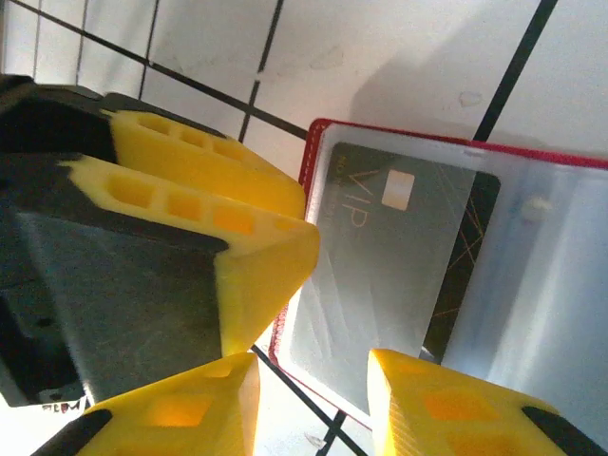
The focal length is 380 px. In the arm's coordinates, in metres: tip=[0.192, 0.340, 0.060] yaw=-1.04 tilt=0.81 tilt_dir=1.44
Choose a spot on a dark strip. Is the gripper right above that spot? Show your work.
Dark strip: at (520, 61)
Spot straight below the gripper: (383, 336)
Error right in the image ≈ 0.039 m
Error up in the image ≈ 0.080 m
Image right, in the arm's axes = (cos(yaw), sin(yaw)) = (cos(-1.04), sin(-1.04)) = (0.506, -0.862)
Image up, in the arm's axes = (-sin(yaw), cos(yaw)) = (0.862, 0.506)
Move = error right × image right + error up × image up = 0.039 × (0.506, -0.862) + 0.080 × (0.862, 0.506) = (0.089, 0.007) m
Target = tip + move = (0.192, 0.340) + (0.089, 0.007) = (0.281, 0.347) m
Distance to move = √(0.089² + 0.007²) = 0.089 m
Lined up (within 0.02 m)? 0.089 ≥ 0.02, so no
